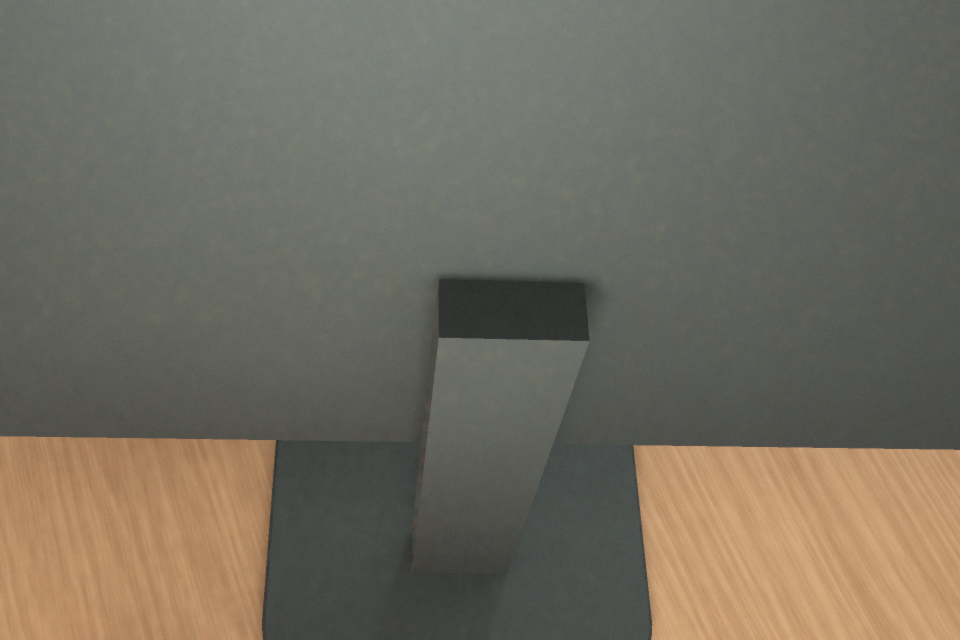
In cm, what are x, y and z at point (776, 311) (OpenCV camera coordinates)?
(11.8, -0.3, 43.3)

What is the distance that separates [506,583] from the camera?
62.4cm

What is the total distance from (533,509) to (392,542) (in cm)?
8.6

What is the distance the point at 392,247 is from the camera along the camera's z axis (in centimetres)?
38.8

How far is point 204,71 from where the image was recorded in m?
0.310

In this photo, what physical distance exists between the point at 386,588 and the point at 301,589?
48 millimetres

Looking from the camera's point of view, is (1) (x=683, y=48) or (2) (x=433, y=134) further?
(2) (x=433, y=134)

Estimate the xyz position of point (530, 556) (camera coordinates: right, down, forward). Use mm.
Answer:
(29, 138, 633)

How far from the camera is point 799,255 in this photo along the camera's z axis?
0.399 metres

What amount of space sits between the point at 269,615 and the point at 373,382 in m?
0.198

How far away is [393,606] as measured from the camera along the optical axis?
61.1cm

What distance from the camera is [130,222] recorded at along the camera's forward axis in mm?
371

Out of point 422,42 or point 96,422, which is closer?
point 422,42

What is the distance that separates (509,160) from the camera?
34.8 centimetres

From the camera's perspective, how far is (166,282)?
40.4cm

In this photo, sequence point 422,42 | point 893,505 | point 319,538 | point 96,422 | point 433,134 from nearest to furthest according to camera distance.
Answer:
point 422,42
point 433,134
point 96,422
point 319,538
point 893,505

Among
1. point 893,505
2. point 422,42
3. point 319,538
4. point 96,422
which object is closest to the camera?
point 422,42

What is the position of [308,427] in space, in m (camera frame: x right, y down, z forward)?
(-0.081, 0.051, 0.514)

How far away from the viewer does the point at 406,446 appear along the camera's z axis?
2.172 feet

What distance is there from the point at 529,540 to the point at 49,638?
0.892ft

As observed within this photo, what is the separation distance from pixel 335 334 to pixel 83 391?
124mm

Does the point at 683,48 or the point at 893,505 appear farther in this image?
the point at 893,505
